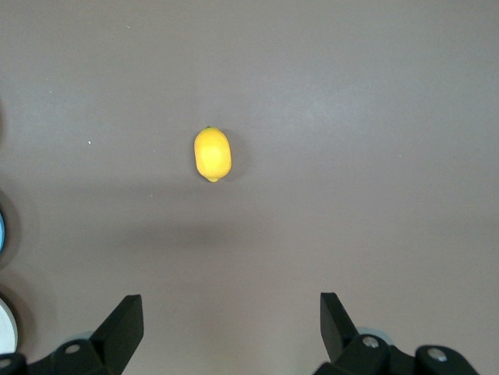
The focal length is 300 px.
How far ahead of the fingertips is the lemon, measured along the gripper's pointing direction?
0.331 metres.
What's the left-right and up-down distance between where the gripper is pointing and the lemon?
Left 0.048 metres; up 0.086 metres.
